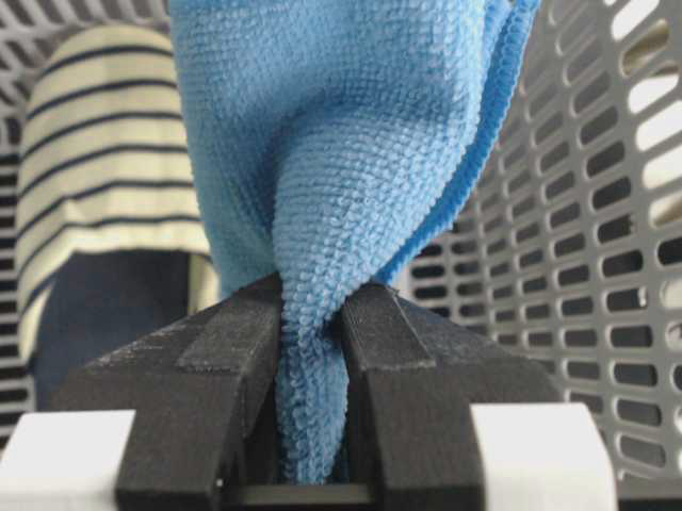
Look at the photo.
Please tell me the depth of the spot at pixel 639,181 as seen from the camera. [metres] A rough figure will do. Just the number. 0.29
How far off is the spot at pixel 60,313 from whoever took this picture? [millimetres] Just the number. 342
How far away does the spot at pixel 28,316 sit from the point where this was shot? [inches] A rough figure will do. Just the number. 13
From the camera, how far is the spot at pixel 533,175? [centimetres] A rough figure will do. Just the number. 37
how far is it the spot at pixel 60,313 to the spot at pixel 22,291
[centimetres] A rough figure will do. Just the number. 2
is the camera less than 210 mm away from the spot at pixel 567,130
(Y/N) N
